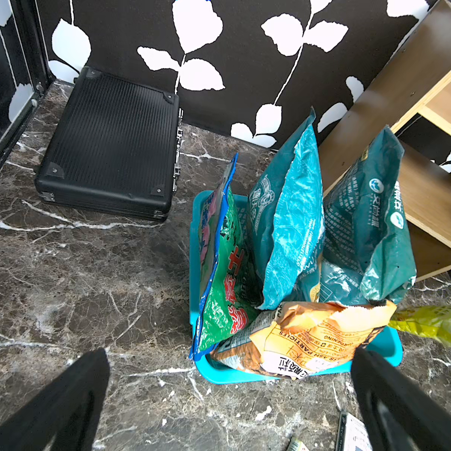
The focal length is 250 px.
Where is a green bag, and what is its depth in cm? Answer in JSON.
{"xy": [369, 265], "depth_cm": 25.1}
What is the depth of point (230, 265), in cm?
28.2
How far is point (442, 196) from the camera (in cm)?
57.2
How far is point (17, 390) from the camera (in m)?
0.30
